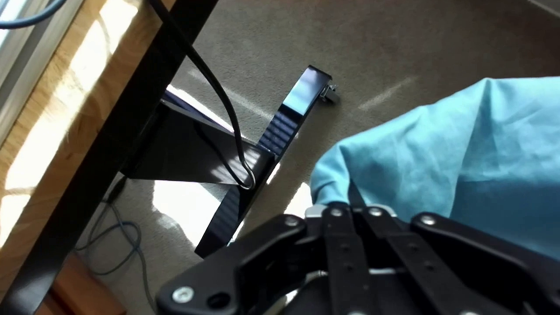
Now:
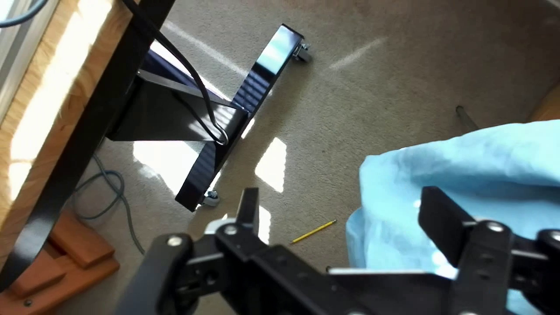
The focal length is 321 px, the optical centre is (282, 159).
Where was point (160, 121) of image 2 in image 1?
[184, 158]
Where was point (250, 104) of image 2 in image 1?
[277, 146]
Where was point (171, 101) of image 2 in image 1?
[197, 136]
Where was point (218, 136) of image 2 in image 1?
[244, 179]
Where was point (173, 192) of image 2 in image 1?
[192, 244]
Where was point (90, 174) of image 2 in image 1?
[106, 225]
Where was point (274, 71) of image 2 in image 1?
[302, 112]
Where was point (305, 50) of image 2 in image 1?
[333, 91]
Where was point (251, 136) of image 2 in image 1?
[277, 182]
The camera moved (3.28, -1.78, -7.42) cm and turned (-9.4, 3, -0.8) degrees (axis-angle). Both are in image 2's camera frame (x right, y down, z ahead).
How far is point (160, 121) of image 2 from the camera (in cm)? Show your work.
Match in image 1: (184, 158)
Lens distortion: small
Corrected for the turn = (184, 158) rotated by (9.4, -3, 0.8) degrees = (164, 103)
Shift in y = 103 − 121 = -18 px
Pixels from centre = 103 − 159 = -56 px
Depth = (focal length × move down − pixels from centre × move ahead) / shift = (321 × (-1.78) − (-56) × (-7.42)) / (-18) = (-571.38 − 415.52) / (-18) = -986.9 / (-18) = 54.8 cm
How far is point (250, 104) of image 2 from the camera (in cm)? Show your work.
Match in image 1: (277, 146)
Lens distortion: small
Corrected for the turn = (277, 146) rotated by (9.4, -3, 0.8) degrees = (260, 92)
Shift in y = 92 − 104 = -12 px
Pixels from centre = 92 − 159 = -67 px
Depth = (focal length × move down − pixels from centre × move ahead) / shift = (321 × (-1.78) − (-67) × (-7.42)) / (-12) = (-571.38 − 497.14) / (-12) = -1068.52 / (-12) = 89.0 cm
